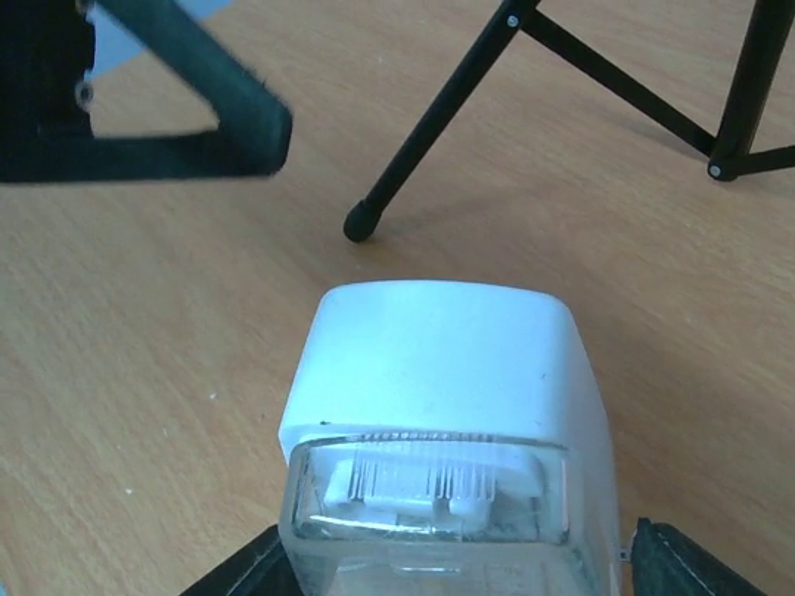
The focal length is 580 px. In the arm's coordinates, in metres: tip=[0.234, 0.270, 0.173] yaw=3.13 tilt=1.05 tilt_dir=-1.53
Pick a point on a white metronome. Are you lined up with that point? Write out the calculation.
White metronome: at (450, 520)
Going straight down, the gripper lands at: (471, 555)
Error right in the image ≈ -0.001 m
Error up in the image ≈ 0.000 m
Image right, in the arm's axes = (cos(yaw), sin(yaw)) = (cos(3.13), sin(3.13)) = (-1.000, 0.012)
Image up, in the arm's axes = (-sin(yaw), cos(yaw)) = (-0.012, -1.000)
Move = error right * image right + error up * image up = -0.001 * (-1.000, 0.012) + 0.000 * (-0.012, -1.000) = (0.001, 0.000) m
New position = tip + move = (0.234, 0.270) + (0.001, 0.000) = (0.235, 0.270) m
Length of the move = sqrt(0.001^2 + 0.000^2) = 0.001 m
Lined up (within 0.02 m)? 0.001 < 0.02, so yes
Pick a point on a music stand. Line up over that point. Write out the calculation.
Music stand: at (729, 154)
Going straight down, the gripper lands at: (471, 555)
Error right in the image ≈ 0.133 m
Error up in the image ≈ 0.249 m
Image right, in the arm's axes = (cos(yaw), sin(yaw)) = (cos(3.13), sin(3.13)) = (-1.000, 0.012)
Image up, in the arm's axes = (-sin(yaw), cos(yaw)) = (-0.012, -1.000)
Move = error right * image right + error up * image up = 0.133 * (-1.000, 0.012) + 0.249 * (-0.012, -1.000) = (-0.136, -0.247) m
New position = tip + move = (0.234, 0.270) + (-0.136, -0.247) = (0.098, 0.023) m
Length of the move = sqrt((-0.136)^2 + (-0.247)^2) = 0.282 m
Lined up already (within 0.02 m)? 0.282 >= 0.02, so no
